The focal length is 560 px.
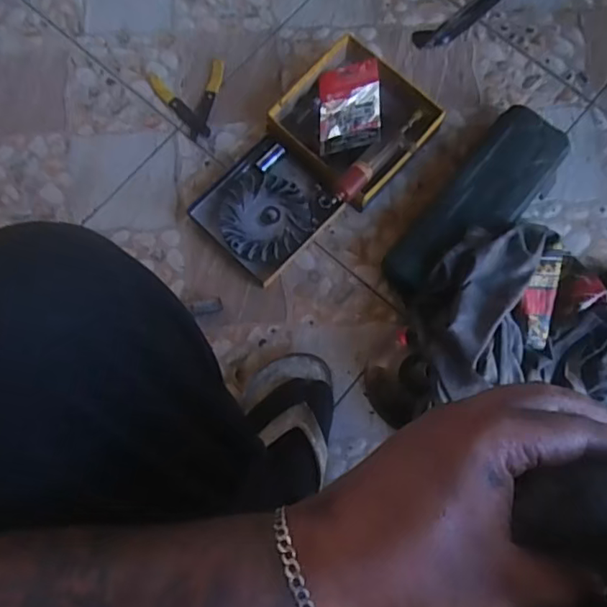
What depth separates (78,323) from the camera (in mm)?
293

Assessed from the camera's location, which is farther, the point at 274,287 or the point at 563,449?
the point at 274,287

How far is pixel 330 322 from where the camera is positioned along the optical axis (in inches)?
28.25

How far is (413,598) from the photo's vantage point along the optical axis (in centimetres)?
20.8

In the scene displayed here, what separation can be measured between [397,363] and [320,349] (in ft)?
0.321

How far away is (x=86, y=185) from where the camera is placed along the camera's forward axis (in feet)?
2.467

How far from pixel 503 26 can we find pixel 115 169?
1.900ft

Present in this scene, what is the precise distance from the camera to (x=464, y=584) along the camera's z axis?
207 mm

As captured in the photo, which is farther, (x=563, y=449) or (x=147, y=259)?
(x=147, y=259)

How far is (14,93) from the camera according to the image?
0.778 m

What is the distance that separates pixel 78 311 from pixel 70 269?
0.077ft

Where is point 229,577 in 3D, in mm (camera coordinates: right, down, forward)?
(-29, 107, 220)

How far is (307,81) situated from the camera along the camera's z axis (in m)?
0.743

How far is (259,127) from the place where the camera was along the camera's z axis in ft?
2.531

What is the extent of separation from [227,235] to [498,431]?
0.548m

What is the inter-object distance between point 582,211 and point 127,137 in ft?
2.021

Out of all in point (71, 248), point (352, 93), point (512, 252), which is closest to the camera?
point (71, 248)

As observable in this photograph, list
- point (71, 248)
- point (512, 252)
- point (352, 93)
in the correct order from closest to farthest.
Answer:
point (71, 248)
point (512, 252)
point (352, 93)

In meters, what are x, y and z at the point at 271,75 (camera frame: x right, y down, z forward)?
(-0.044, -0.317, 0.782)

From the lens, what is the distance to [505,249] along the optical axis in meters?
0.660

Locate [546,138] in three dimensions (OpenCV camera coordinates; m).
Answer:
(0.308, -0.209, 0.715)

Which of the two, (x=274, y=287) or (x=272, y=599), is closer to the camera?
(x=272, y=599)

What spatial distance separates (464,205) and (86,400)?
53.5cm
